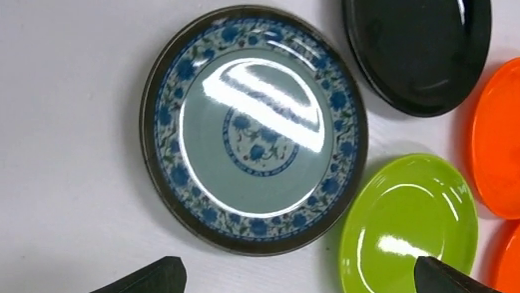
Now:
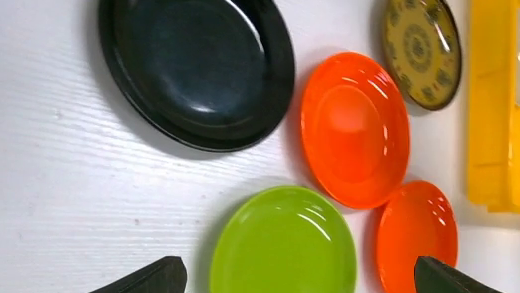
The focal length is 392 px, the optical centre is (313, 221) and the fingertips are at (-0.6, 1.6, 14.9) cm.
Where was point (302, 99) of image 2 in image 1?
[482, 90]
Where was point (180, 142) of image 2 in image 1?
[371, 87]
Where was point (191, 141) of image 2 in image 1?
[381, 89]
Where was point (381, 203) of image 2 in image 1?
[517, 218]
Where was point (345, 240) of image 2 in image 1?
[471, 228]
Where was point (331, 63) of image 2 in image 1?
[516, 65]
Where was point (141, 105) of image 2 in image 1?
[355, 43]
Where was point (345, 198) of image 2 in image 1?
[488, 200]
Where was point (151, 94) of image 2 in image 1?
[363, 37]
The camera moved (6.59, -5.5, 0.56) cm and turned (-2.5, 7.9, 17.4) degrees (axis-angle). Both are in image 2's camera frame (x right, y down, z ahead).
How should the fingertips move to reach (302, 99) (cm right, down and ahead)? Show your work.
Same point in image 1: (482, 90)
Lens distortion: small
With the camera's turn undone = (482, 90) rotated by (2.5, -7.9, -17.4) degrees = (377, 41)
Disparity in x = 377 - 302 = 75 px
Pixels from centre = 377 - 313 = 64 px
Depth = (focal length * move right - pixels from centre * move ahead) / disparity = (392 * 6.59 - 64 * 0.56) / 75 = (2583.28 - 35.84) / 75 = 2547.44 / 75 = 34.0 cm
Right of the camera = (x - centre x) * depth / focal length = (302 - 313) * 34.0 / 392 = -1.0 cm
Down from the camera = (y - centre y) * depth / focal length = (99 - 221) * 34.0 / 392 = -10.6 cm
From the fingertips = (right, down, depth) - fingertips = (-1.0, -10.6, 34.0) - (-0.6, 1.6, 14.9) = (-0.4, -12.2, 19.1) cm
Between the fingers? no
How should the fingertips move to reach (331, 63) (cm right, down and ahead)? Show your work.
Same point in image 1: (516, 65)
Lens distortion: small
With the camera's turn undone = (516, 65) rotated by (2.5, -7.9, -17.4) degrees = (400, 9)
Disparity in x = 400 - 331 = 69 px
Pixels from centre = 400 - 313 = 87 px
Depth = (focal length * move right - pixels from centre * move ahead) / disparity = (392 * 6.59 - 87 * 0.56) / 69 = (2583.28 - 48.72) / 69 = 2534.56 / 69 = 36.7 cm
Right of the camera ~ 1.8 cm
Down from the camera ~ -14.9 cm
From the fingertips = (right, down, depth) - fingertips = (1.8, -14.9, 36.7) - (-0.6, 1.6, 14.9) = (2.4, -16.5, 21.8) cm
Between the fingers? no
